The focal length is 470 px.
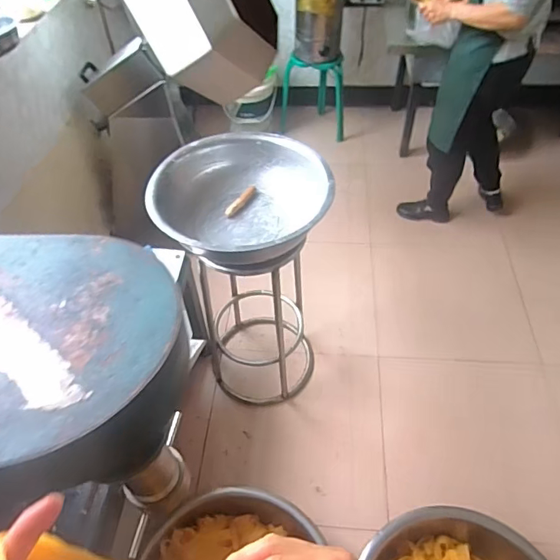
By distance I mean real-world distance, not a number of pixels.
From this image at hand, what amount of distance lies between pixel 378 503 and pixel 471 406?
1.510 feet

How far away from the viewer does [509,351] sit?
1690 millimetres

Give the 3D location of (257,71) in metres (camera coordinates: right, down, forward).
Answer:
(-0.072, -0.684, 1.533)

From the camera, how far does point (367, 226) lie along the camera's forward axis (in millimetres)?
2167

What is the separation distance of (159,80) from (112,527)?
4.444 feet

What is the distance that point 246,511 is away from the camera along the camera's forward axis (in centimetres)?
132.1

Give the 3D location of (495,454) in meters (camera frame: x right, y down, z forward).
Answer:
(0.674, 0.547, 1.465)

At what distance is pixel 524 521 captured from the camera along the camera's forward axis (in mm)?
1344

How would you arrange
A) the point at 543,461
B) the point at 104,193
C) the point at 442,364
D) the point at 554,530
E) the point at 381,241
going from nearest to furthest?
the point at 554,530
the point at 543,461
the point at 442,364
the point at 104,193
the point at 381,241

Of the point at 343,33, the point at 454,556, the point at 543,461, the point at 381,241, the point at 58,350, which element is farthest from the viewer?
the point at 343,33

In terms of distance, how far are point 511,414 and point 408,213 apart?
103.1 cm

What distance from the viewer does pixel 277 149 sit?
4.124 ft

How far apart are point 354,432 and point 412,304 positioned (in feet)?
2.197

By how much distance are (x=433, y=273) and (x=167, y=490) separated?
1642 mm

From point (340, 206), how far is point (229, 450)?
4.249 ft

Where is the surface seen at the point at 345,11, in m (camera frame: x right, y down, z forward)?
(0.352, -1.438, 2.508)

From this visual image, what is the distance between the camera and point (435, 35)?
170.4 centimetres

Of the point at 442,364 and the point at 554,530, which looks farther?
the point at 442,364

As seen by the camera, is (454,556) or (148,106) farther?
(148,106)

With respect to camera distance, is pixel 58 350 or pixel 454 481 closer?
pixel 58 350

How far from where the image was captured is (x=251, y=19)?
4.660ft

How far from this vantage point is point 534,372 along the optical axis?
1.619 meters

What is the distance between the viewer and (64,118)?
1.616m
